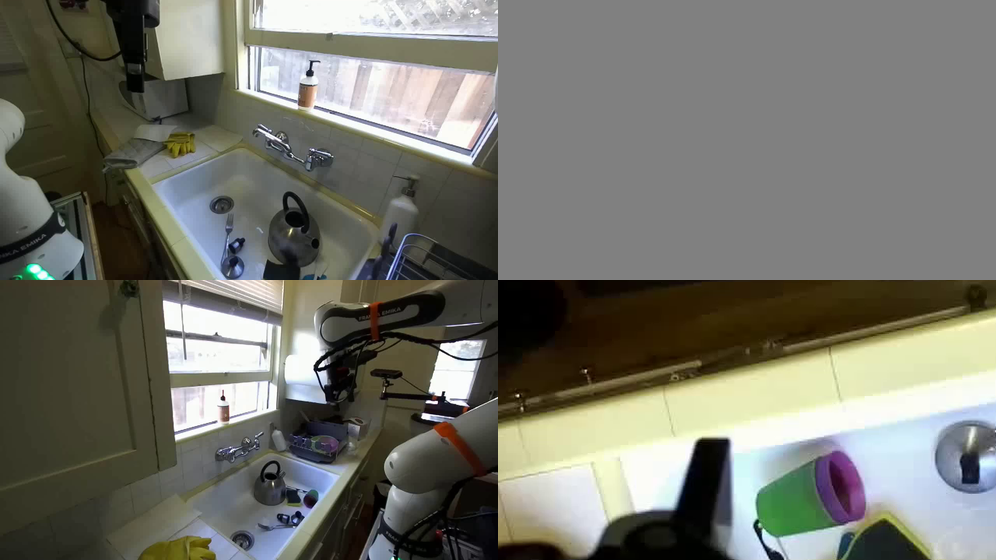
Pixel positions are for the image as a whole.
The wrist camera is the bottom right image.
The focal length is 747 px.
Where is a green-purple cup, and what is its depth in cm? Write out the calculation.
Location: (813, 495)
Endpoints: (757, 520), (861, 479)
Apparent span = √((861 − 757)² + (520 − 479)²) = 112 px
True span ≈ 11.9 cm
Depth = focal length × true span ÷ apparent span = 747 × 11.9 ÷ 112 = 79.4 cm
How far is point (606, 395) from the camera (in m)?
0.70
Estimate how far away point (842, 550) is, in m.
0.83
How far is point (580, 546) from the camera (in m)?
0.72
